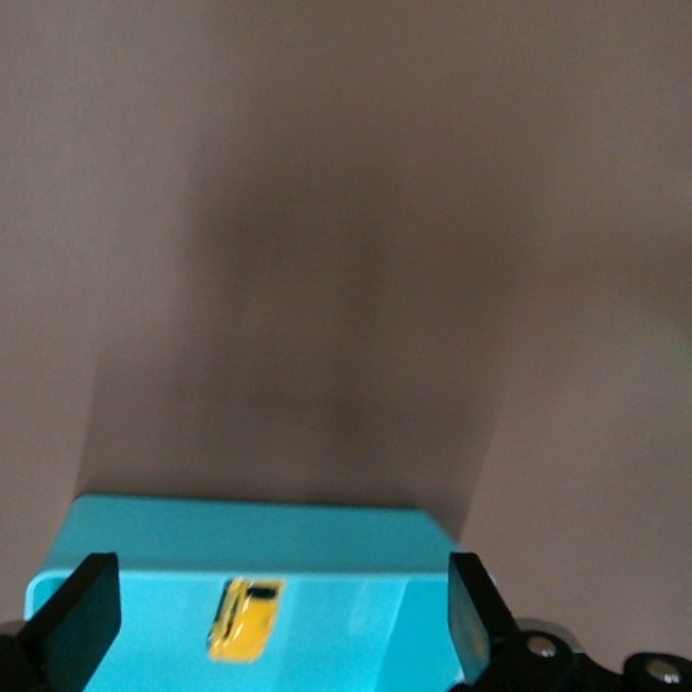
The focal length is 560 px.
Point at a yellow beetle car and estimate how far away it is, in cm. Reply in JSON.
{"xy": [245, 619], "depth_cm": 46.0}
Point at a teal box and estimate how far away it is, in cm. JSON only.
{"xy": [258, 528], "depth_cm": 41.8}
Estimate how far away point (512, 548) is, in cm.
55.1
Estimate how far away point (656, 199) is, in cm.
46.9
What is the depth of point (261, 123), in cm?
37.2
